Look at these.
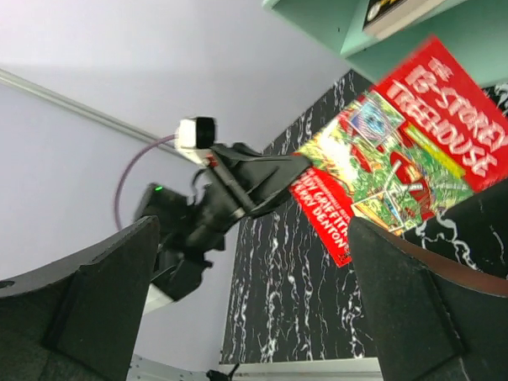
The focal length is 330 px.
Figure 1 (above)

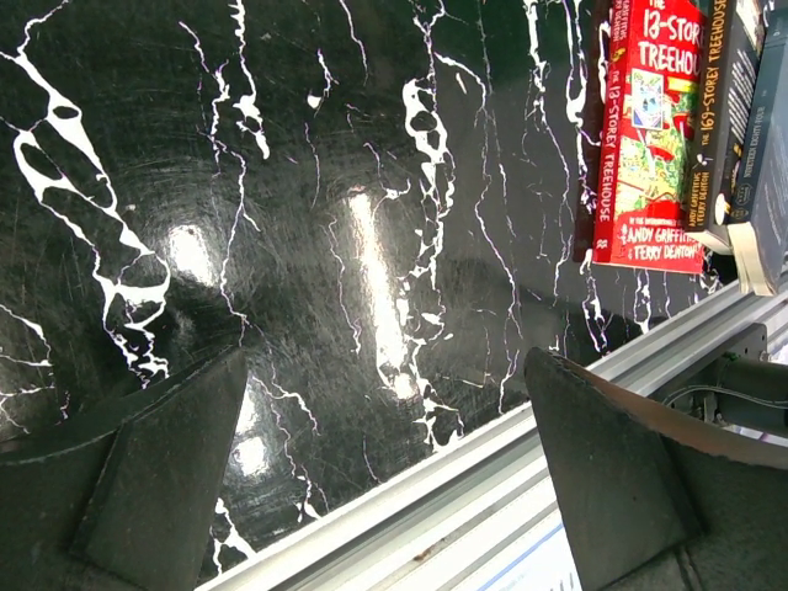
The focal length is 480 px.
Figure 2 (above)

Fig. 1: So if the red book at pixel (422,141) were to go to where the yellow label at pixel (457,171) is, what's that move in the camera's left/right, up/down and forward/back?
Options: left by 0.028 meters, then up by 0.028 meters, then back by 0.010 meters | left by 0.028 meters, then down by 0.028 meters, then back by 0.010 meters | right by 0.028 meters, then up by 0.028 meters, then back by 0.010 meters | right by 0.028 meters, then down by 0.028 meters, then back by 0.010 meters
right by 0.028 meters, then down by 0.028 meters, then back by 0.010 meters
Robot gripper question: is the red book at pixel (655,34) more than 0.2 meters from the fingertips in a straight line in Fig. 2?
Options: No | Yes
Yes
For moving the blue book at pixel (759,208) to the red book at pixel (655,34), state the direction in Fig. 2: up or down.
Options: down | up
up
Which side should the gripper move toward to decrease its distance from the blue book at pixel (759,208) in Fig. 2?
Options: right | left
right
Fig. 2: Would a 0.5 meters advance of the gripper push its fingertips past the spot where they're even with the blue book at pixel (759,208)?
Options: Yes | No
Yes
